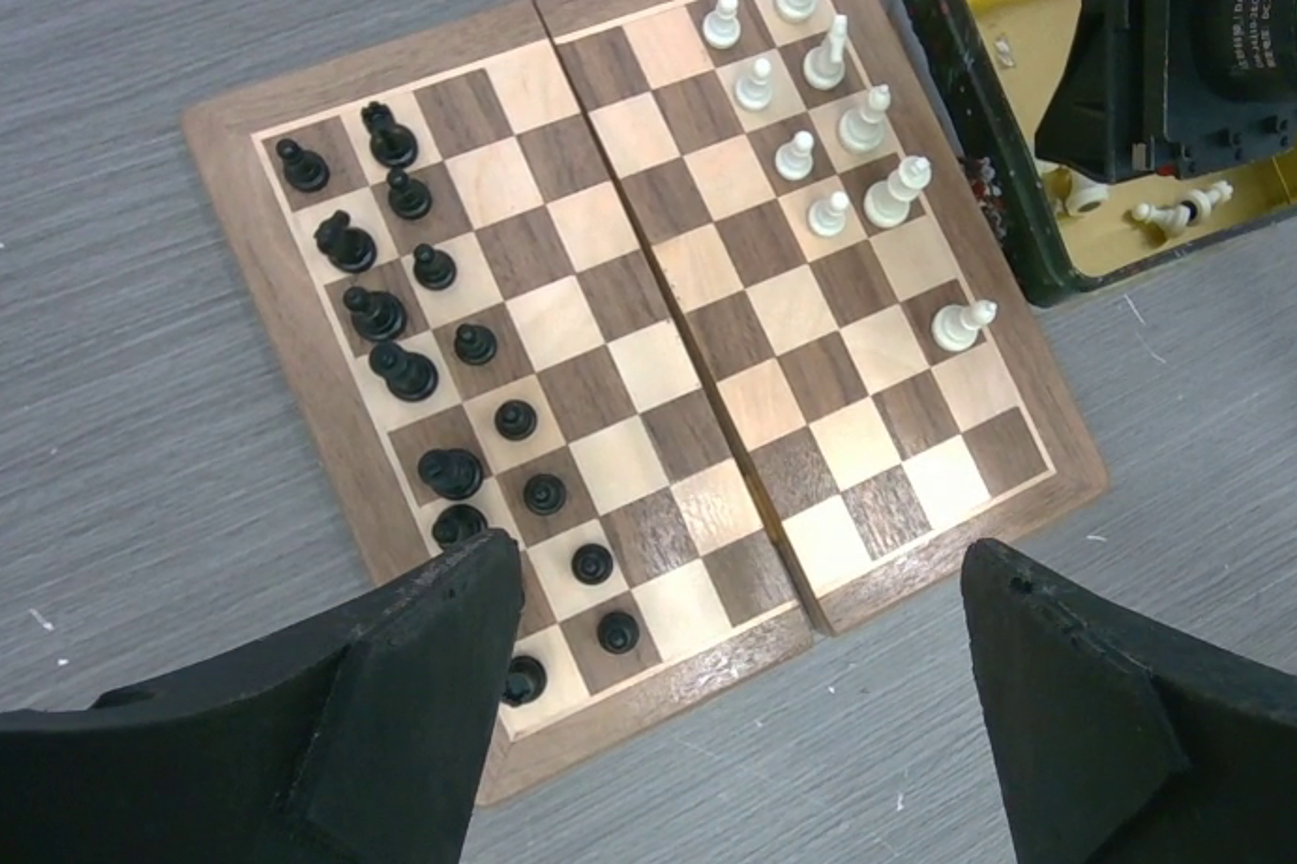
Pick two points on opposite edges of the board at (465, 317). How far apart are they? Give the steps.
Actual size ≈ 28.5 cm
Endpoints: (351, 58), (647, 726)
Apparent size = √((647 − 351)² + (726 − 58)²) = 731 px
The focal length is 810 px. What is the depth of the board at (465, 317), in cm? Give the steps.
Depth = focal length × actual size ÷ apparent size = 810 × 28.5 ÷ 731 = 31.6 cm
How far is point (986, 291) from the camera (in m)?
0.35
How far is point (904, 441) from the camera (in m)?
0.34
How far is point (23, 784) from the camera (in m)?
0.05
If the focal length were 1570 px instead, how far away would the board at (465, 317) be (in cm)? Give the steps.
Depth = focal length × actual size ÷ apparent size = 1570 × 28.5 ÷ 731 = 61.2 cm
